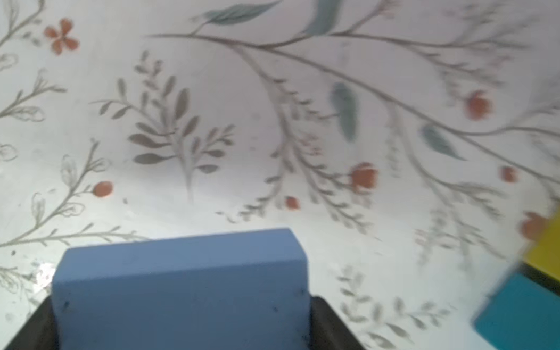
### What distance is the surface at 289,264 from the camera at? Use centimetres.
about 8.9 cm

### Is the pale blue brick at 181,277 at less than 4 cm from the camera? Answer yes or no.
no

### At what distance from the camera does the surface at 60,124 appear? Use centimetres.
about 11.8 cm

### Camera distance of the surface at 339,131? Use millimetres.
about 152 mm

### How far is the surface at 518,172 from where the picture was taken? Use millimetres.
about 180 mm

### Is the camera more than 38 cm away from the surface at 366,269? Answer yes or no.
no

